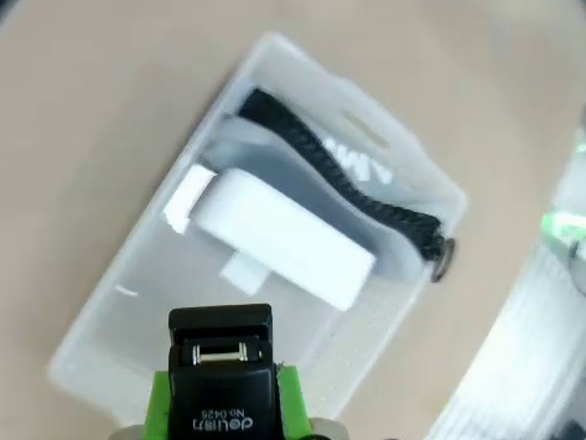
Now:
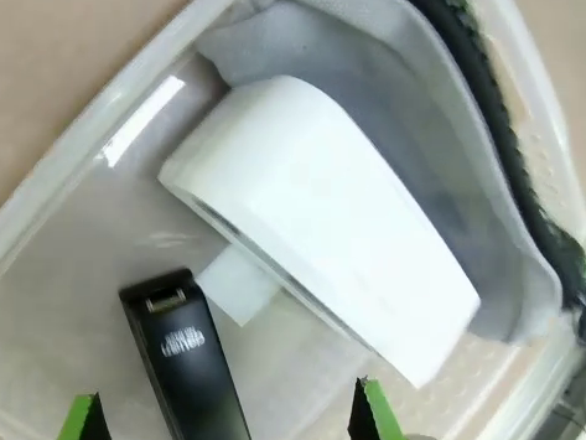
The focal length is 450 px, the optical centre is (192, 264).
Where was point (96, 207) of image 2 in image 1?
[163, 241]
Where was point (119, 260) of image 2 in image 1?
[179, 267]
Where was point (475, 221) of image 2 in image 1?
[346, 216]
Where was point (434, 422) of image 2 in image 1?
[375, 340]
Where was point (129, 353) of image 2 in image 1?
hidden
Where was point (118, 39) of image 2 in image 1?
[161, 154]
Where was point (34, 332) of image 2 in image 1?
[138, 310]
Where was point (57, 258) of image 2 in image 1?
[147, 269]
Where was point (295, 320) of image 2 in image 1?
[285, 290]
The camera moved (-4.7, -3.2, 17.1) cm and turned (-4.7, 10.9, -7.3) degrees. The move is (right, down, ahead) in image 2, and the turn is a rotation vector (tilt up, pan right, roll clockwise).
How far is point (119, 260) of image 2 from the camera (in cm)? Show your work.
Same point in image 1: (179, 267)
Lens distortion: small
Corrected for the turn = (179, 267) rotated by (4.7, -10.9, 7.3) degrees = (94, 222)
Disparity in y = 222 - 260 = -38 px
Pixels from centre = 222 - 264 = -42 px
Depth = (focal length * move down - pixels from centre * move ahead) / disparity = (450 * (-3.2) - (-42) * 17.1) / (-38) = (-1440 - (-718.2)) / (-38) = -721.8 / (-38) = 19.0 cm
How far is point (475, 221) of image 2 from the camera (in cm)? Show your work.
Same point in image 1: (346, 216)
Lens distortion: too large to triangulate
Depth ~ 13.8 cm
